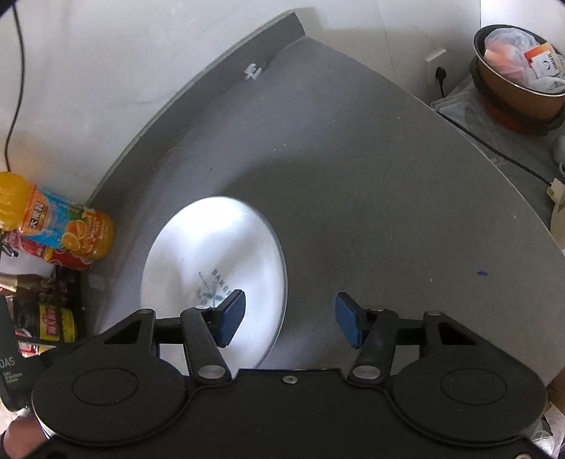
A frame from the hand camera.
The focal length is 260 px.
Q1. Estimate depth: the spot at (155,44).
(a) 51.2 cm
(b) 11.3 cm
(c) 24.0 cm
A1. c

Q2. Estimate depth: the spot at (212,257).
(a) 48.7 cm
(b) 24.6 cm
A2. b

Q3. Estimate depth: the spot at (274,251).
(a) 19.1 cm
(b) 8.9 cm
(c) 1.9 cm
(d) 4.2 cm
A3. a

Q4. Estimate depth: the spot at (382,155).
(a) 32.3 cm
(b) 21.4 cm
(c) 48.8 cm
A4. b

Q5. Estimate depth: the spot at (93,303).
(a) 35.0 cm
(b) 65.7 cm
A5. a

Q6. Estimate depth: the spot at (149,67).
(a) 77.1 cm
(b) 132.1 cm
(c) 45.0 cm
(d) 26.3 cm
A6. d

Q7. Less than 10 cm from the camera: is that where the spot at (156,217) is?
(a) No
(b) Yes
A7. a

